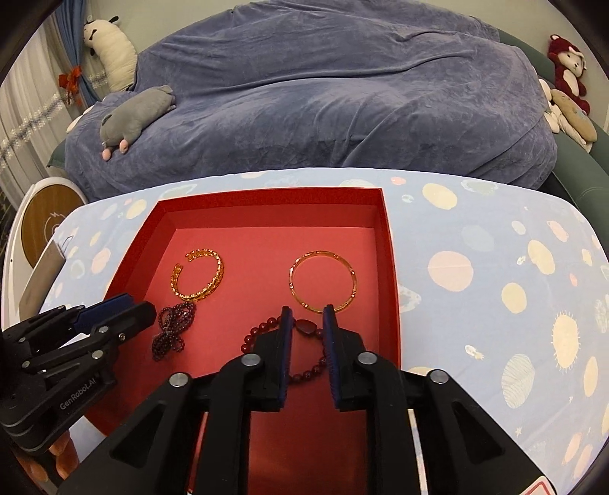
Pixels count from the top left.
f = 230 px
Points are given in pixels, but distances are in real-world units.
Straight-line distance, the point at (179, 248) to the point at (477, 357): 314 millimeters.
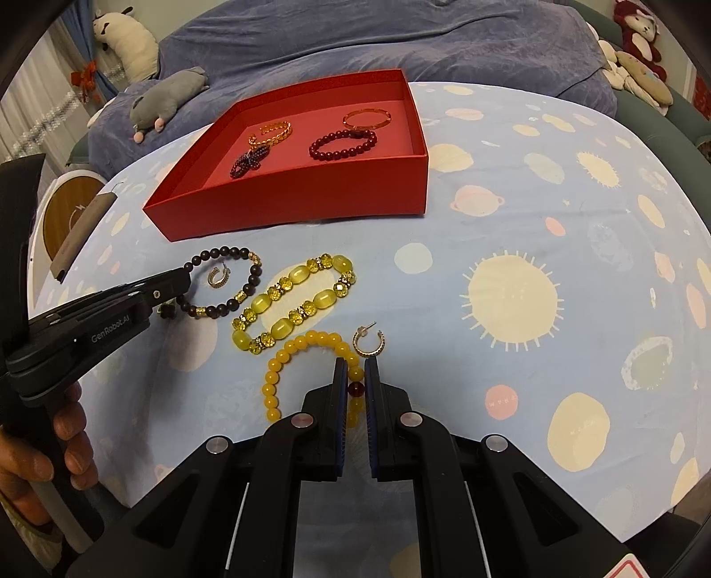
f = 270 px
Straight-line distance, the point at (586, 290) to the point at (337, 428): 179 millimeters.
